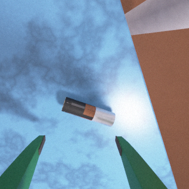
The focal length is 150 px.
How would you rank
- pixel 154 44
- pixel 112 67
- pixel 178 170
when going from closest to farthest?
pixel 112 67 < pixel 154 44 < pixel 178 170

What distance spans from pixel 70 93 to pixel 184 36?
85.8 cm

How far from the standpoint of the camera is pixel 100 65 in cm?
17.3

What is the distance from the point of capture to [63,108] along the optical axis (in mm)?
168

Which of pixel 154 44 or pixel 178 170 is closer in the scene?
pixel 154 44

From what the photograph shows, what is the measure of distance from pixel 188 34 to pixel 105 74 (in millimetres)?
841

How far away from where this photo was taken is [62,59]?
0.546 feet

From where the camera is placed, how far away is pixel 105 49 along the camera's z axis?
0.17 m

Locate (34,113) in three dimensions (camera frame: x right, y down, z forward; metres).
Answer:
(-0.079, 0.024, 0.187)

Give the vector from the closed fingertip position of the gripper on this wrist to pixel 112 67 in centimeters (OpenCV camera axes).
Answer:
(3.8, -8.5, -0.2)

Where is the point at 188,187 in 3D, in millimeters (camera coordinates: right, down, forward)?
(732, 732, 1208)

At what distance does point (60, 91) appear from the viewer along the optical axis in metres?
0.18

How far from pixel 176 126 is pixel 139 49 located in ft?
1.88

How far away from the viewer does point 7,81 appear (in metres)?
0.17

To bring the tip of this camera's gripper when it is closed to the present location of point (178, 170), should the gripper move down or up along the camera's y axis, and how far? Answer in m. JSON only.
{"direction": "down", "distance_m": 0.512}

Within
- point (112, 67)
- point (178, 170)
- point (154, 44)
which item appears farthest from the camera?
point (178, 170)

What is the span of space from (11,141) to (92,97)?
13.2 centimetres

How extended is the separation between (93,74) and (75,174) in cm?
16.2

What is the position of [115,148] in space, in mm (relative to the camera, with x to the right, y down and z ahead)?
(29, 79, 216)

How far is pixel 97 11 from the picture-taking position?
153mm

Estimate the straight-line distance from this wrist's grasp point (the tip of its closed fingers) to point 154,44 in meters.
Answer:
0.78

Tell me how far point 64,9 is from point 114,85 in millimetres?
101

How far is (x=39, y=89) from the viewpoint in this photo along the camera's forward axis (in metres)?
0.18

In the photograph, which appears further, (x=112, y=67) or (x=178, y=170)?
(x=178, y=170)

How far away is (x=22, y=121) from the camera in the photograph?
0.19 m
